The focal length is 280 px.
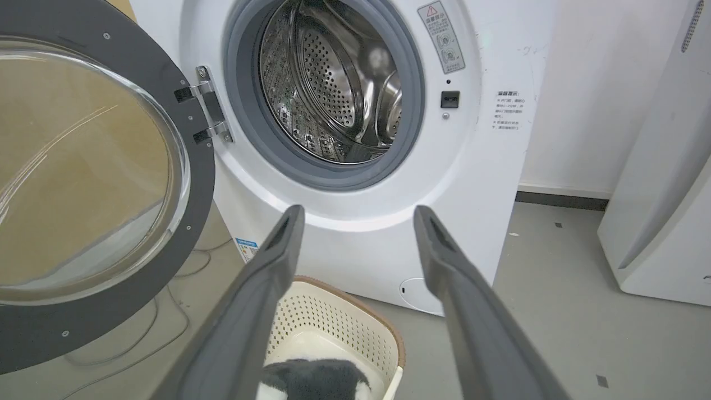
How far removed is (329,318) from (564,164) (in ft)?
2.559

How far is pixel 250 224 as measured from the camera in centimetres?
64.0

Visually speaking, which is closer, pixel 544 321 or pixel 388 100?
pixel 544 321

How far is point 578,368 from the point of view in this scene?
1.635 ft

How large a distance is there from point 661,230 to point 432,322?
0.473 meters

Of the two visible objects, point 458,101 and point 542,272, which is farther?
point 542,272

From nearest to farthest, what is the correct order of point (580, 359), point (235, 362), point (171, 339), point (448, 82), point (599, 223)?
point (235, 362)
point (448, 82)
point (580, 359)
point (171, 339)
point (599, 223)

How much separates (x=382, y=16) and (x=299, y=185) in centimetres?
32.1

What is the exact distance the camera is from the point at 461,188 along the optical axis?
39.7 centimetres

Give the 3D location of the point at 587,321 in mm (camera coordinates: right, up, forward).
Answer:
(489, -257, 567)

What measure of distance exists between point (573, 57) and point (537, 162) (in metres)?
0.287

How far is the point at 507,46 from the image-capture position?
285 mm

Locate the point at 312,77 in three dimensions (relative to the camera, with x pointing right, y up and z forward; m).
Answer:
(-0.113, 0.325, 0.726)

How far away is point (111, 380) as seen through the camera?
0.574 meters

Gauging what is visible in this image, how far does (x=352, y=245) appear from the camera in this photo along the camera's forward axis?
1.817ft

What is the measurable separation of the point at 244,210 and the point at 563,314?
2.411ft

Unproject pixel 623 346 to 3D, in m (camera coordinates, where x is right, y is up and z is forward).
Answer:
(0.521, -0.286, 0.515)

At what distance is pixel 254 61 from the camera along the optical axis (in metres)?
0.475

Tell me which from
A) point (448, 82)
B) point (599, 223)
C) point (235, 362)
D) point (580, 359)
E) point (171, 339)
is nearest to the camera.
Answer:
point (235, 362)

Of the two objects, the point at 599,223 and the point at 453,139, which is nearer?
the point at 453,139

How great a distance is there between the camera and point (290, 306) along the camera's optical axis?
0.583 metres

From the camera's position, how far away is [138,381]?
0.569 meters

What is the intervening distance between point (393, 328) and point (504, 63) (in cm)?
40.1
